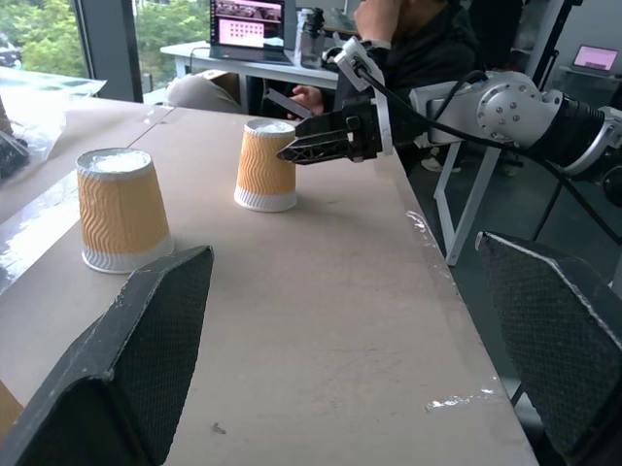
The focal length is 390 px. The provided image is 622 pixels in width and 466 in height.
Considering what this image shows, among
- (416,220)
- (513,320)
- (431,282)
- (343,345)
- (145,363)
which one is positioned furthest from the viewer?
(416,220)

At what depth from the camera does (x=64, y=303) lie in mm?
277

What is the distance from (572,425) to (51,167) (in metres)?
0.528

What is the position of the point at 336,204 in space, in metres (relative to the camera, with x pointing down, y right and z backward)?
(-0.035, 0.029, -0.446)

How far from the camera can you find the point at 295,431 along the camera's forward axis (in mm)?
215

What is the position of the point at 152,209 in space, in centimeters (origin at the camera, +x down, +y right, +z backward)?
(-2.0, -12.6, -30.3)

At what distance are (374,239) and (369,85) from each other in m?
0.151

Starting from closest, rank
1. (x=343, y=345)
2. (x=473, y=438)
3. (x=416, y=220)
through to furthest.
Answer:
(x=473, y=438) < (x=343, y=345) < (x=416, y=220)

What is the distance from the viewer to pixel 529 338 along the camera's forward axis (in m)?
0.079

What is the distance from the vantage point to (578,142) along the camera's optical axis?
344mm

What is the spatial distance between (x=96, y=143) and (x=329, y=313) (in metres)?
0.417

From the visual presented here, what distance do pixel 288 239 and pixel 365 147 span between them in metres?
0.115

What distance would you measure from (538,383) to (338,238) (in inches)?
12.28

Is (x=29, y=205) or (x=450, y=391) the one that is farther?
(x=29, y=205)

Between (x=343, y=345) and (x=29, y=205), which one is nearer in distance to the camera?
(x=343, y=345)

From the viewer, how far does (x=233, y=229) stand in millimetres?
379

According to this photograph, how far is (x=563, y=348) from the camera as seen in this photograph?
0.227 ft

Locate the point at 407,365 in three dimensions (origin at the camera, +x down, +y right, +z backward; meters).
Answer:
(0.090, 0.066, -0.264)

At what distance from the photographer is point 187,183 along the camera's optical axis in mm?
449

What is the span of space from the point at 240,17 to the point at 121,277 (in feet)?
4.527

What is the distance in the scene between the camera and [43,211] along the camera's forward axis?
1.219 ft

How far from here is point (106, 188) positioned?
0.276m

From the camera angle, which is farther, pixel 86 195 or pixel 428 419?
pixel 86 195
